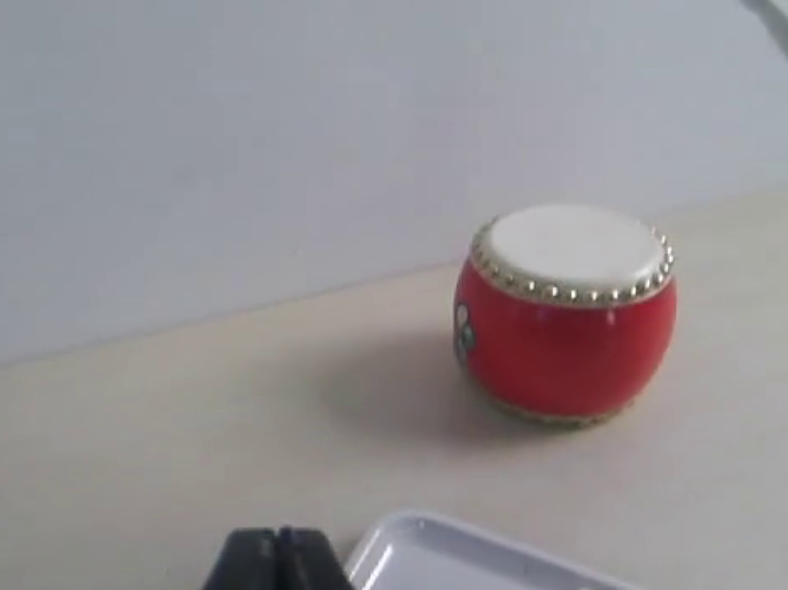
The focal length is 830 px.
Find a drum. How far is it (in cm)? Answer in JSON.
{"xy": [567, 291], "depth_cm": 50.2}
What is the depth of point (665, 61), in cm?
68.6
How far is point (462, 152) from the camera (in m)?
0.678
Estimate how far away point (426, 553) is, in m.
0.474
